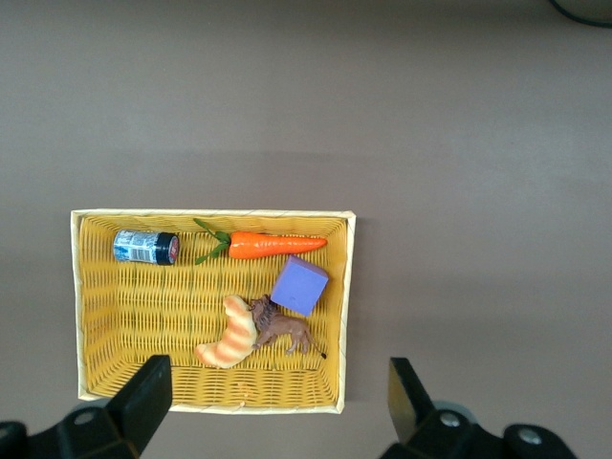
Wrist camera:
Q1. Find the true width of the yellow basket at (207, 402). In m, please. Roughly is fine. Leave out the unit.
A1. 0.38

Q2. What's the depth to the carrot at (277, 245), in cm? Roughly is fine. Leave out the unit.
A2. 54

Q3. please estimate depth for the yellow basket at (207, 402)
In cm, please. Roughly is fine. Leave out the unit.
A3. 54

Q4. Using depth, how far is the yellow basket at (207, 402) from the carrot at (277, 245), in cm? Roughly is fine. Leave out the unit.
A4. 25

